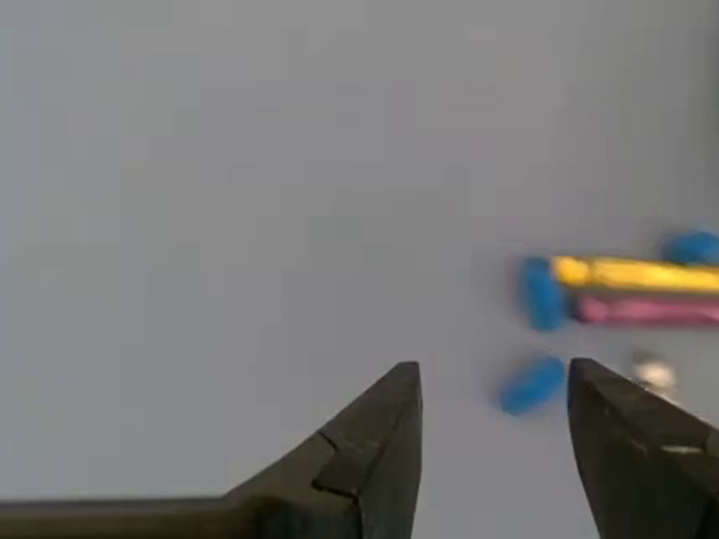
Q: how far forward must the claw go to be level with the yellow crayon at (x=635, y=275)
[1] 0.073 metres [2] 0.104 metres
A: 1
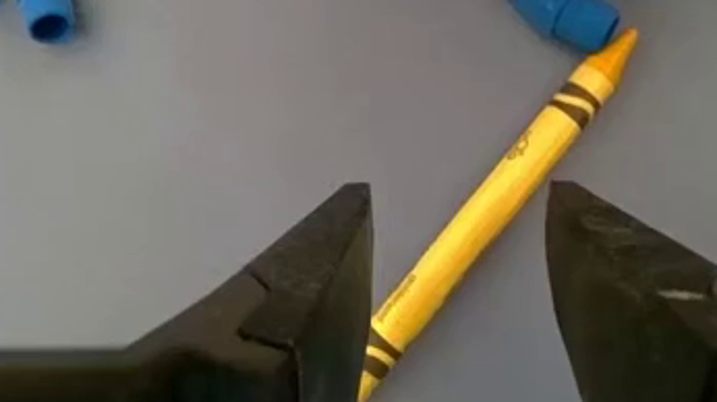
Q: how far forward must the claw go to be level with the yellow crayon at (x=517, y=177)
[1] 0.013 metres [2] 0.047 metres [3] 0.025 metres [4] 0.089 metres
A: 3
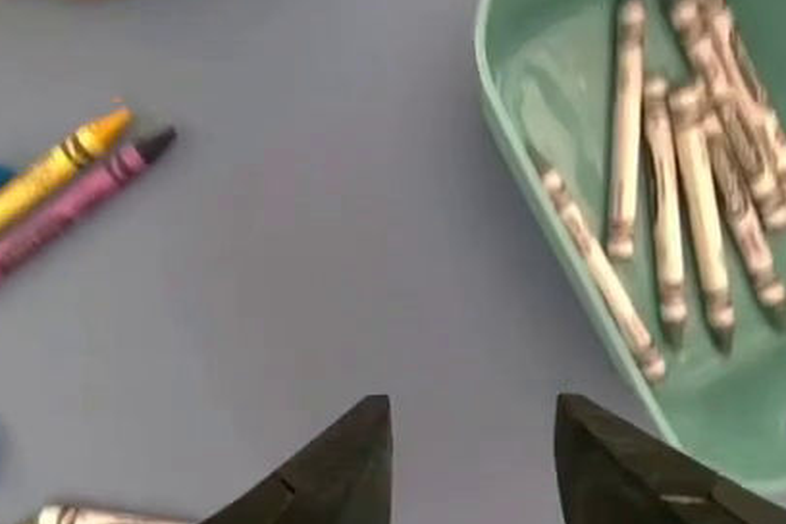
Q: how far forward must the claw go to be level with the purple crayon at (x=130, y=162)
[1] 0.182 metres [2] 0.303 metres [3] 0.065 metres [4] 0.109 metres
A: 4
